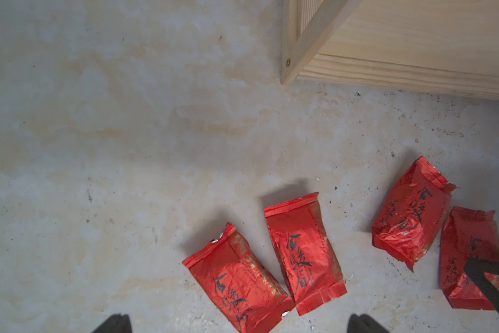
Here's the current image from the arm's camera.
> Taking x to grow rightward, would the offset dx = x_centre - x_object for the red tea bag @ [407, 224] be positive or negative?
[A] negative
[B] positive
[A]
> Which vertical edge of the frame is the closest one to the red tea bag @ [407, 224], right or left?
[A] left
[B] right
[B]
